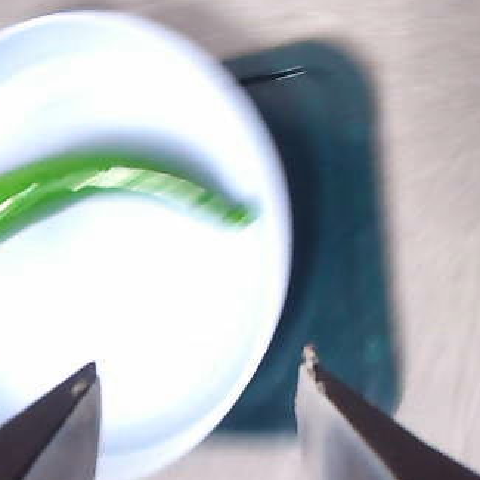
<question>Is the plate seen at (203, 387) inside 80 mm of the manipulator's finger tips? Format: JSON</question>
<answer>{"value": false}</answer>
